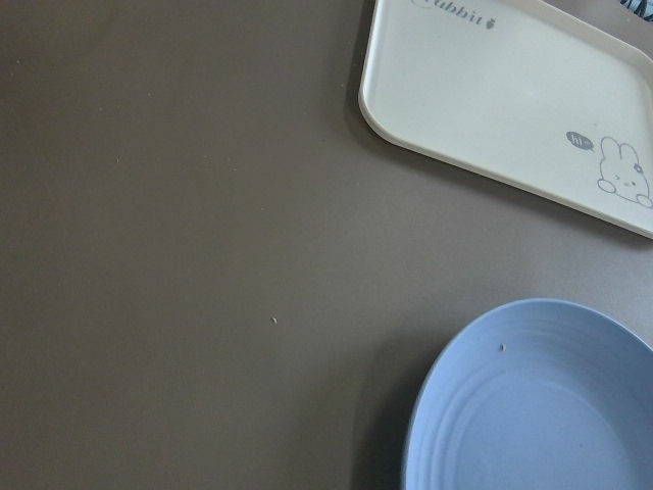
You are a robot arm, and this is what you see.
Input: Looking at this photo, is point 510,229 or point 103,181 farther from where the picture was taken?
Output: point 510,229
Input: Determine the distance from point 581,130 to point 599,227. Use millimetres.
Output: 94 mm
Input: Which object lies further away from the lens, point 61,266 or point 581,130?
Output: point 581,130
